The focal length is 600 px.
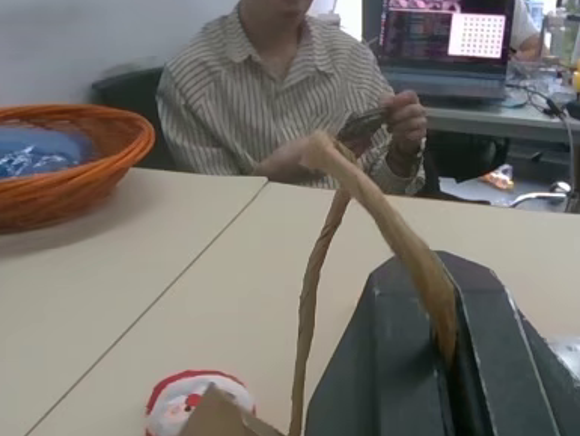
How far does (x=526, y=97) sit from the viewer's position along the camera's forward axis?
3.991ft

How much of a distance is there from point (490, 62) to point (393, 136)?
49.6 centimetres

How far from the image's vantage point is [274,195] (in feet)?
2.680

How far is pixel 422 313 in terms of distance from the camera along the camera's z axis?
6.9 centimetres

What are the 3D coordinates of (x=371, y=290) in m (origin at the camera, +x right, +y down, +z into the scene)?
(0.010, 0.009, 0.075)

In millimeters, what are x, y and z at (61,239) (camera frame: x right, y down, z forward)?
(-236, 22, 647)

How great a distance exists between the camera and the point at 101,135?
951mm

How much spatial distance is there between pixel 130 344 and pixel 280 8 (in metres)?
0.636

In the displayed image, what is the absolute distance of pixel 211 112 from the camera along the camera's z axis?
1.000 metres

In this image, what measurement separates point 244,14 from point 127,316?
61.3 cm

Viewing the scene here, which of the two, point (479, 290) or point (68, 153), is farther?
point (68, 153)

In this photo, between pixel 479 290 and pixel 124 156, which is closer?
pixel 479 290

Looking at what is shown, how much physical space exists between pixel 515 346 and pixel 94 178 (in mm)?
694

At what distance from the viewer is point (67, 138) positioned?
2.697ft

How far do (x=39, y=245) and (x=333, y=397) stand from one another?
626mm

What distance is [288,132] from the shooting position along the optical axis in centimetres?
101.5

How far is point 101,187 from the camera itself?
0.742 m

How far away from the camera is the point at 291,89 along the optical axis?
1008 millimetres

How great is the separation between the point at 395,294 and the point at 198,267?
537mm

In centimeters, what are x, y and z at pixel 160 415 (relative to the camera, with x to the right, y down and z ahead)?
(-7.7, 12.0, 36.6)

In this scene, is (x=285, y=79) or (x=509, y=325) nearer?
(x=509, y=325)
